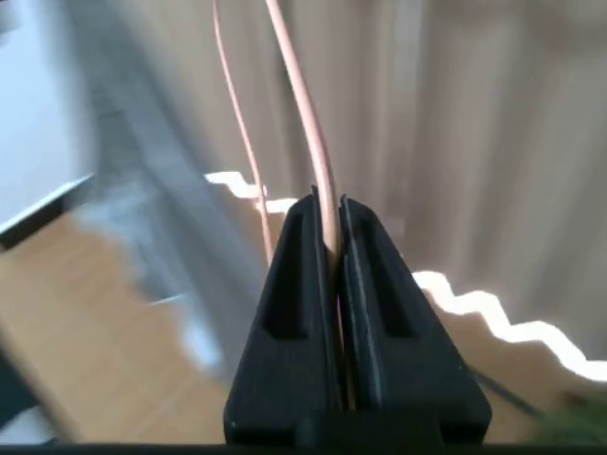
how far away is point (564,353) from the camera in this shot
1062mm
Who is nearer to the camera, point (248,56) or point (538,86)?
point (538,86)
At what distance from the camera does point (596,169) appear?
765mm
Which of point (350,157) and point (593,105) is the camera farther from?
point (350,157)
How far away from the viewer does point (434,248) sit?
1196mm
